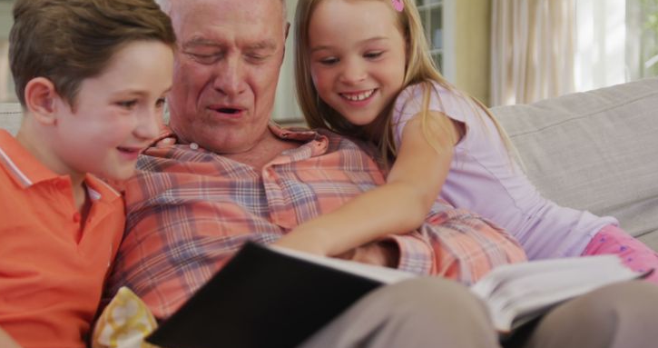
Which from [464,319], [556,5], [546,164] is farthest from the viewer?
[556,5]

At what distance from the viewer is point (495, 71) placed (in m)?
5.42

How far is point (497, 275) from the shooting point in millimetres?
970

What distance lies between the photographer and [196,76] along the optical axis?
1493 mm

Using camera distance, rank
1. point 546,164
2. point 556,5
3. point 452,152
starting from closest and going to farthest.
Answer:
point 452,152 → point 546,164 → point 556,5

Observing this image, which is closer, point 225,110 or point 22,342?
point 22,342

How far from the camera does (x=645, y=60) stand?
504 cm

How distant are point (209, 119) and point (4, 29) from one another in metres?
7.61

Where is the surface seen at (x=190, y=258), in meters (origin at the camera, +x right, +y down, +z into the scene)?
(-0.20, 0.12, 1.32)

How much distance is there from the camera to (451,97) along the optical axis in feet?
5.17

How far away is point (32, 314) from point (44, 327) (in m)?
0.03

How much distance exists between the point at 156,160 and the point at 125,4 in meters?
0.35

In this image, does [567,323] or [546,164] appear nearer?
[567,323]

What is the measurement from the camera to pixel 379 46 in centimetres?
160

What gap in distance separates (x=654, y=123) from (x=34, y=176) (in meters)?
1.41

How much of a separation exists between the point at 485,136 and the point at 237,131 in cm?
42

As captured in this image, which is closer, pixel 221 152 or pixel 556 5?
pixel 221 152

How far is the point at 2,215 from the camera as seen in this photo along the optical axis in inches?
43.2

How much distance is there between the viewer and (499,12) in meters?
5.37

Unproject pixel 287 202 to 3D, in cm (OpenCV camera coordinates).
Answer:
(-6, 4, 142)

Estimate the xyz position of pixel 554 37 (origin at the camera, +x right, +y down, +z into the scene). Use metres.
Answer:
(1.21, -0.73, 5.03)

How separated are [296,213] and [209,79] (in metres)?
0.27

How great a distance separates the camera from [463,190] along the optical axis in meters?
1.60
